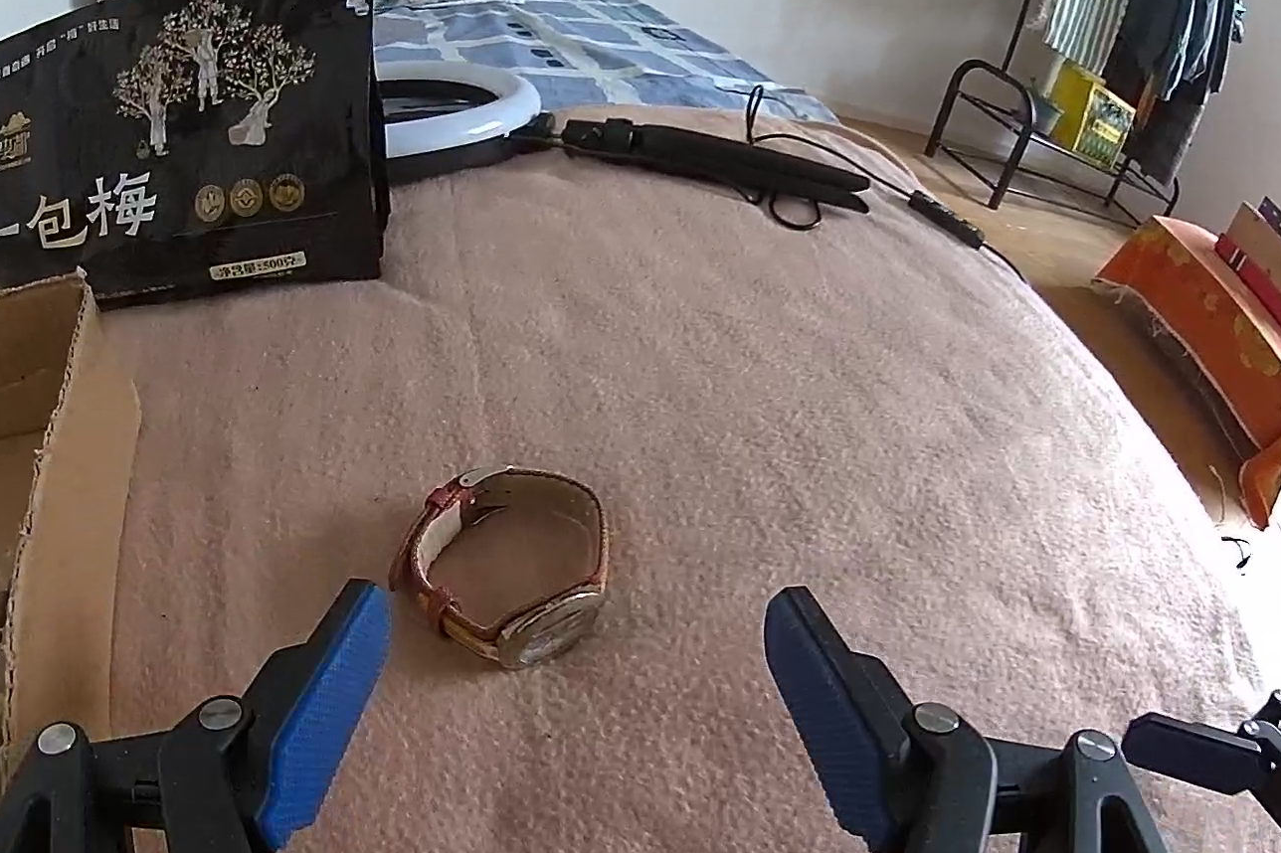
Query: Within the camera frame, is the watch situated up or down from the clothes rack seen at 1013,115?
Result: Down.
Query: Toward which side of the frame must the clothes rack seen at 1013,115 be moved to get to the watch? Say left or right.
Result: Left.
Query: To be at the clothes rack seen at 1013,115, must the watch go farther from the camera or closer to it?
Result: Farther.
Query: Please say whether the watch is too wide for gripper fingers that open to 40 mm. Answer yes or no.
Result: Yes.
